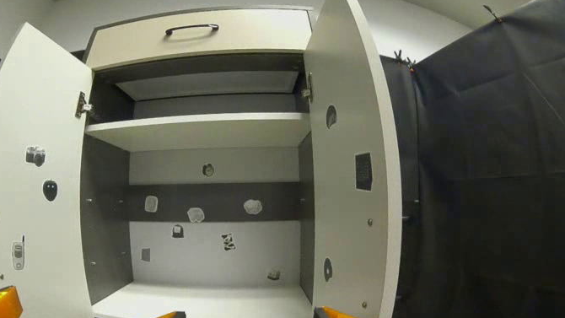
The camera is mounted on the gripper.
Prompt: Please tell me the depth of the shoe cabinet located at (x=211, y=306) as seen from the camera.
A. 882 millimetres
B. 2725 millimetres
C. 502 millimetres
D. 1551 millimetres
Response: C

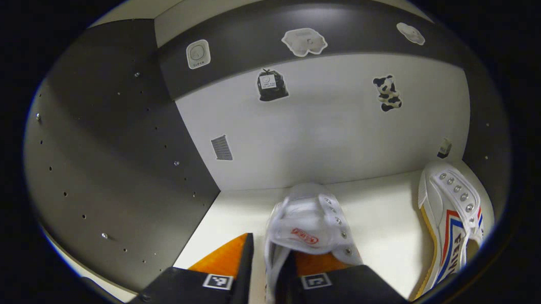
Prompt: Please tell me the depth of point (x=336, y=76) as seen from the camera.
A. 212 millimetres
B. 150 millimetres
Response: B

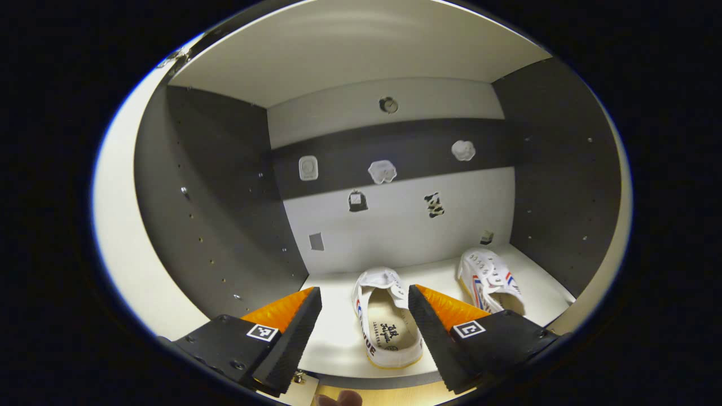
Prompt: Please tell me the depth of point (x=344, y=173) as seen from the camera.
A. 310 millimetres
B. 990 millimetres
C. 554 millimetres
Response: A

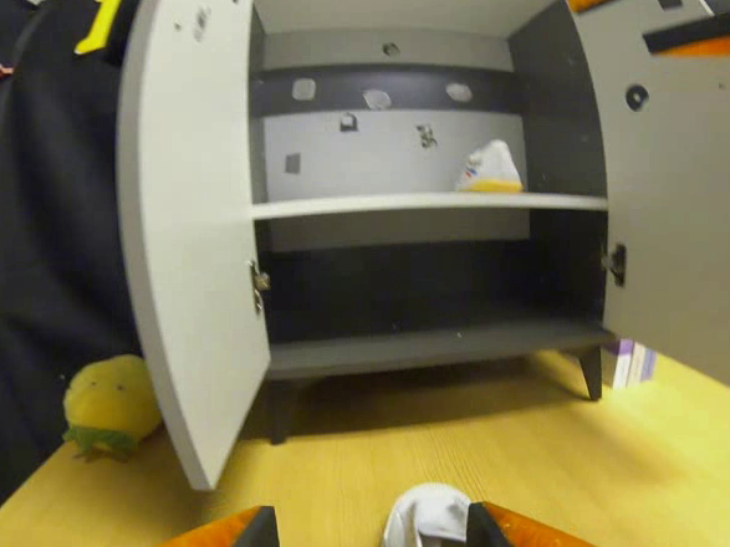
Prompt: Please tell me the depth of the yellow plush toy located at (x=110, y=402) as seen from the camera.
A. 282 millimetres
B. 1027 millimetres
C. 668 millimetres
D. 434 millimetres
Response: D

